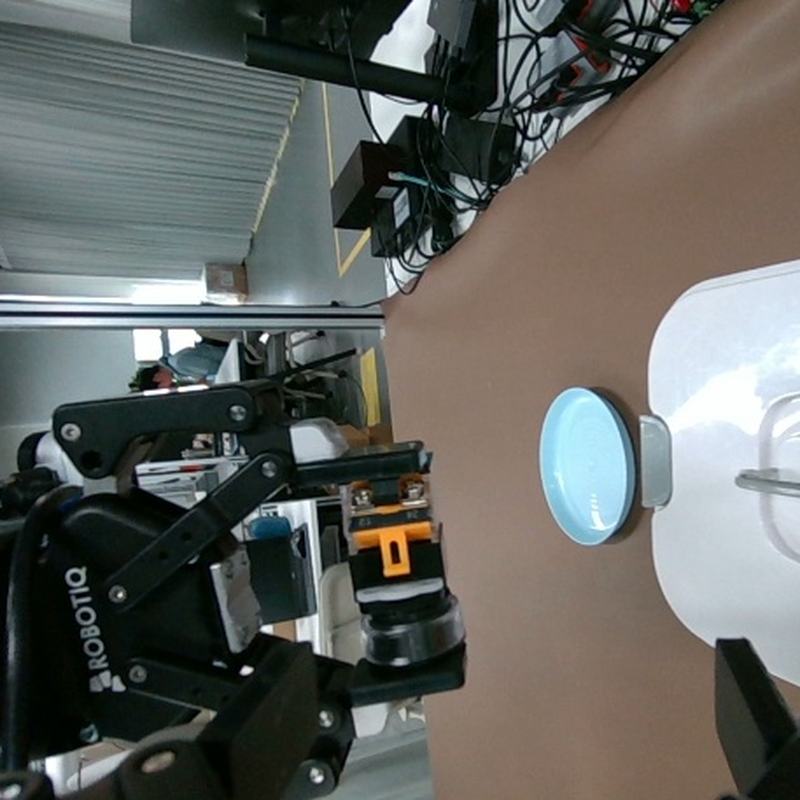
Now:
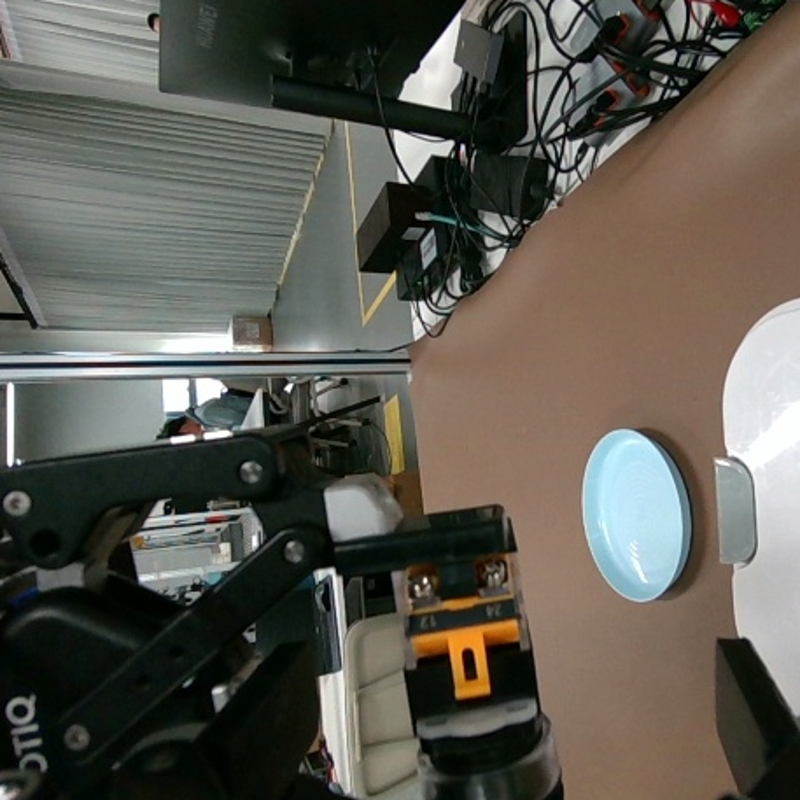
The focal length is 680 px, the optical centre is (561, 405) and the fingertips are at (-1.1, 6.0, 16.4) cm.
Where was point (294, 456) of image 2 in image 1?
[268, 401]
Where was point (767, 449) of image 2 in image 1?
[683, 408]
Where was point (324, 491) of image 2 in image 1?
[290, 427]
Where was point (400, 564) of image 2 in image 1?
[344, 480]
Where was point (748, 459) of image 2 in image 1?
[667, 417]
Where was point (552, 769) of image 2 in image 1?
[458, 630]
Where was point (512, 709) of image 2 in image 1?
[425, 584]
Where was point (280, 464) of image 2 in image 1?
[259, 408]
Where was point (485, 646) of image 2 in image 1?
[406, 540]
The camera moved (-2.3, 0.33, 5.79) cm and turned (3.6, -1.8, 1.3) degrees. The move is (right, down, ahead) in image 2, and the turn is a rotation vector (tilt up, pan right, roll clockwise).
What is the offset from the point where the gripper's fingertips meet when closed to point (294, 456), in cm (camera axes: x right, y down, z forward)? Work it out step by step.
Same point in image 1: (268, 401)
Lens distortion: small
With the camera's turn undone = (268, 401) rotated by (-3.6, 1.8, -1.3) degrees = (293, 450)
Disparity in y = 450 - 456 = -6 px, too small to triangulate
Depth by eye ≈ 15.4 cm
Right of the camera = (x - centre x) · depth / focal length = (294 - 561) · 15.4 / 680 = -6.0 cm
Down from the camera = (y - centre y) · depth / focal length = (456 - 405) · 15.4 / 680 = 1.2 cm
From the fingertips = (right, down, depth) - fingertips = (-6.0, 1.2, 15.4) - (-1.1, 6.0, 16.4) = (-4.9, -4.8, -1.0) cm
Would the fingertips close on that exact spot? no
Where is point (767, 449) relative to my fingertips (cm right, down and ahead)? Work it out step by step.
Same point in image 1: (683, 408)
Lens distortion: small
With the camera's turn undone = (683, 408) rotated by (-3.6, 1.8, -1.3) degrees = (706, 448)
Disparity in x = 706 - 767 = -61 px
Pixels from centre = 706 - 561 = 145 px
Depth = (focal length · move right - pixels from centre · move ahead) / disparity = (680 · (-2.3) - 145 · 5.79) / (-61) = (-1564 - 839.55) / (-61) = -2403.55 / (-61) = 39.4 cm
Right of the camera = (x - centre x) · depth / focal length = (767 - 561) · 39.4 / 680 = 11.9 cm
Down from the camera = (y - centre y) · depth / focal length = (449 - 405) · 39.4 / 680 = 2.5 cm
From the fingertips = (right, down, depth) - fingertips = (11.9, 2.5, 39.4) - (-1.1, 6.0, 16.4) = (13.0, -3.5, 23.0) cm
Would the fingertips close on that exact spot? no
